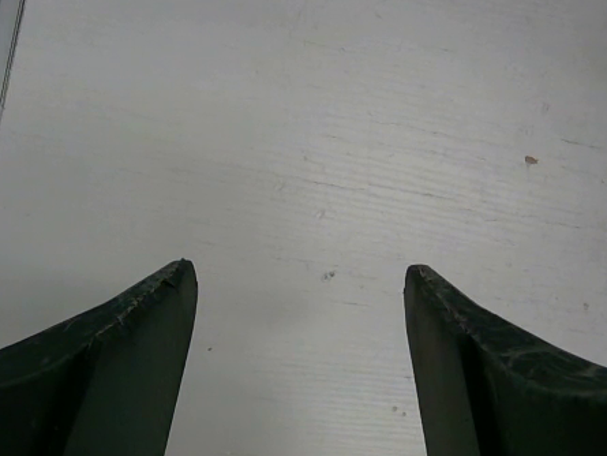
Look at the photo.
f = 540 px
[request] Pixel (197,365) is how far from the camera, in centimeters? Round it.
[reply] 24
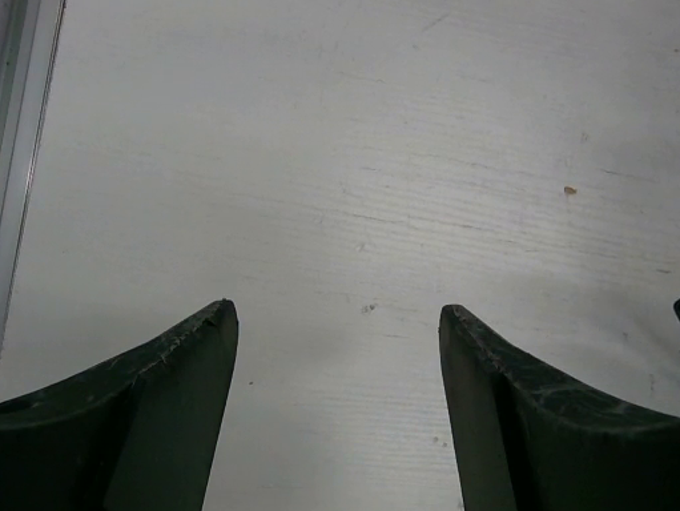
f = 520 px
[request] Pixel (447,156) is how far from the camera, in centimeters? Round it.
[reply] 26
